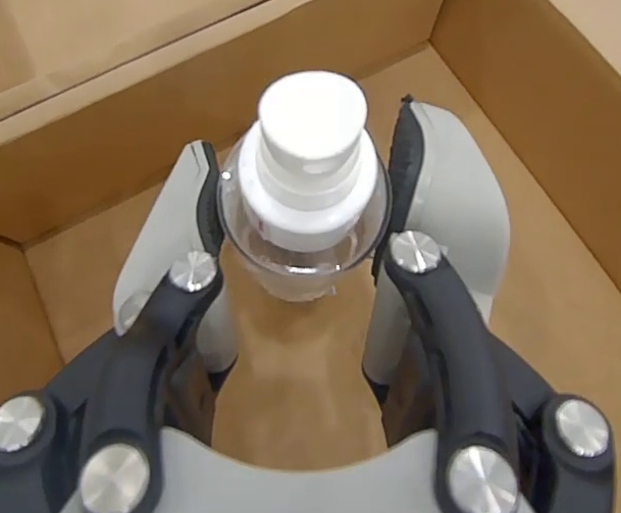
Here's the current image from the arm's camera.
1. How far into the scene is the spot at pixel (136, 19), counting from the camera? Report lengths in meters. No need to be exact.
0.22 meters
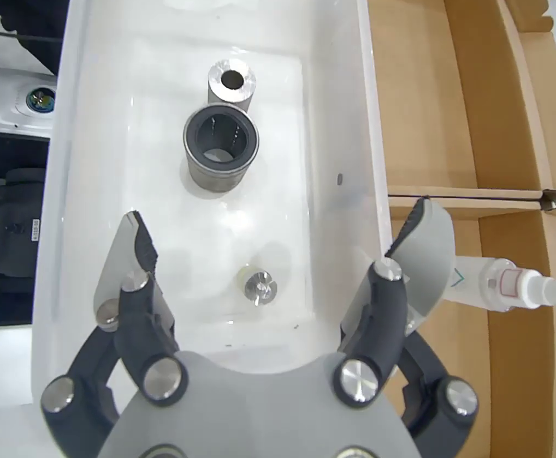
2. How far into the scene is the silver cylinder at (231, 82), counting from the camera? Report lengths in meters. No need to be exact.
0.20 meters
